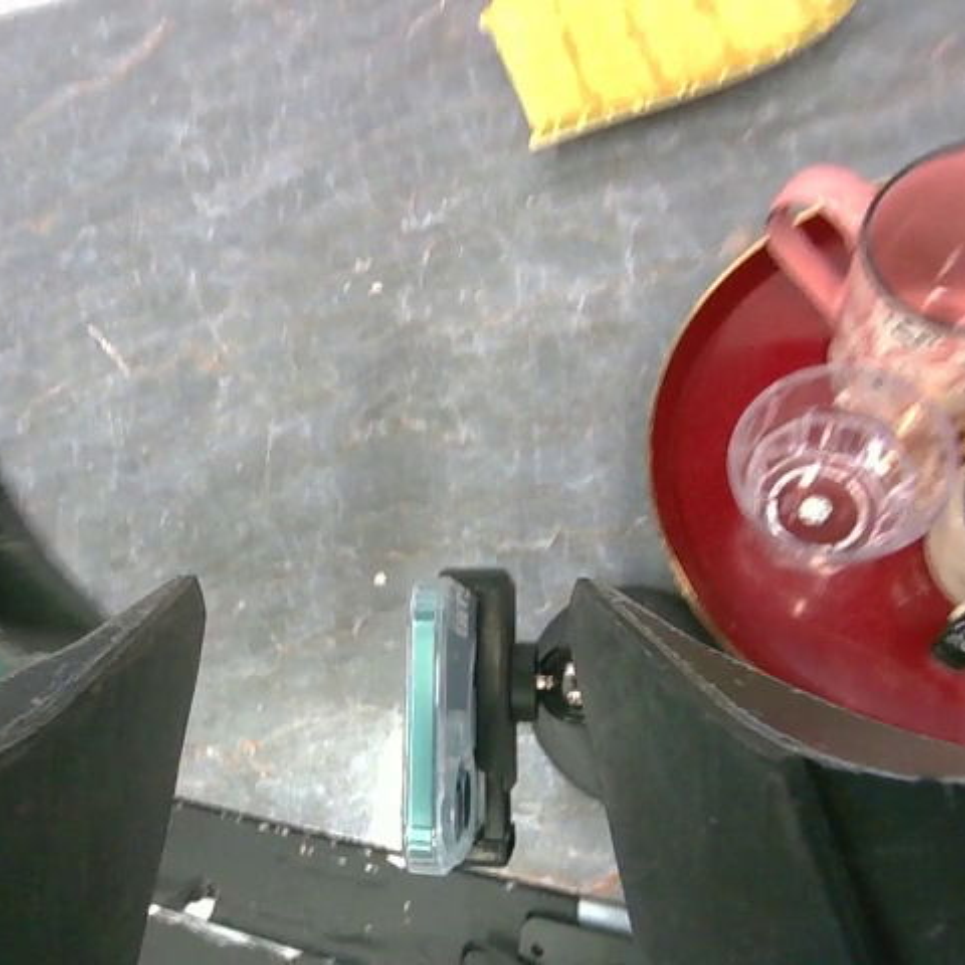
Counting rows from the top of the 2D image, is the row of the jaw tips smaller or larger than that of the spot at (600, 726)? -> smaller
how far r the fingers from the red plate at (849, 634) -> around 0.326 m
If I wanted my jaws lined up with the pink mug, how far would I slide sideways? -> right 0.246 m
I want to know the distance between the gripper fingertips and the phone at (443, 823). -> around 0.077 m
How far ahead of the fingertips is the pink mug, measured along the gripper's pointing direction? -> around 0.207 m
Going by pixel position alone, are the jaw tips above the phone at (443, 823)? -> yes
